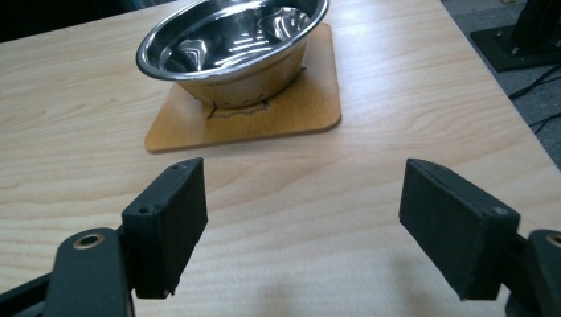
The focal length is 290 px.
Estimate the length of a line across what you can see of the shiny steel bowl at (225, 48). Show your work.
Real size ≈ 11.0 cm
Opposite edges: (136, 53), (303, 53)
Apparent size = 303 - 136 = 167 px
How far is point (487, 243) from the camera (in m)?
0.065
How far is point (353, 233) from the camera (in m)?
0.130
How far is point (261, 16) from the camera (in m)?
0.240
